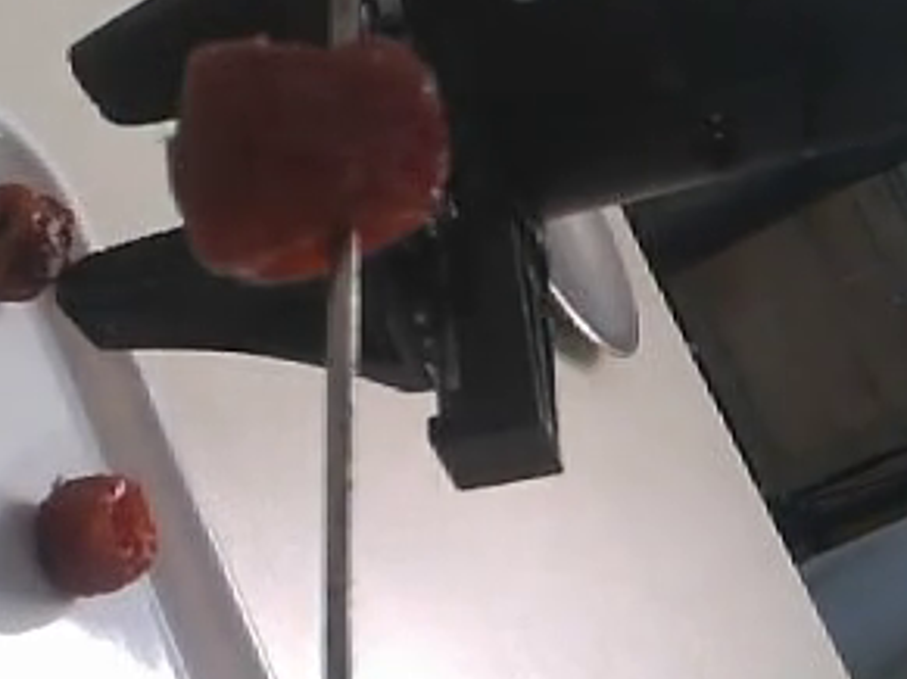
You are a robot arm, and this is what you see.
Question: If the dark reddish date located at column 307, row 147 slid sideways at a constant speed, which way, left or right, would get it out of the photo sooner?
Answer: Left.

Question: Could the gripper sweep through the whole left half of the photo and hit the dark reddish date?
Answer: Yes.

